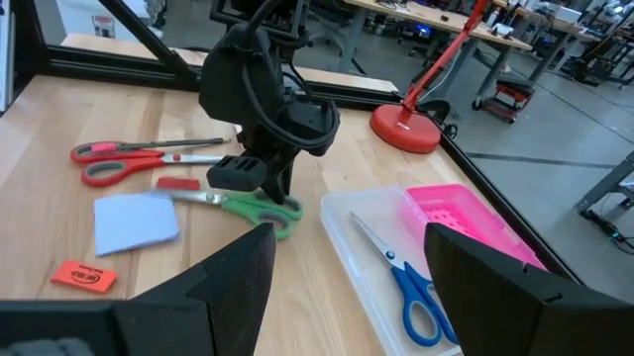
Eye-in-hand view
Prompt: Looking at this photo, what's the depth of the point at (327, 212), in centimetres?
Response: 40.1 cm.

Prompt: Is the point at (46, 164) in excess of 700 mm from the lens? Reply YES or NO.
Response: NO

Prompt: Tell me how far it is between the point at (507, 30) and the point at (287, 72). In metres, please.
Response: Looks like 2.810 m.

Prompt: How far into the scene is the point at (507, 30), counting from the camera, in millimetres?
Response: Maybe 2671 mm.

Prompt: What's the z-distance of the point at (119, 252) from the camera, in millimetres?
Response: It's about 312 mm away.

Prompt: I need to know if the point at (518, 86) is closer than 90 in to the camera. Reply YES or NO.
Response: NO

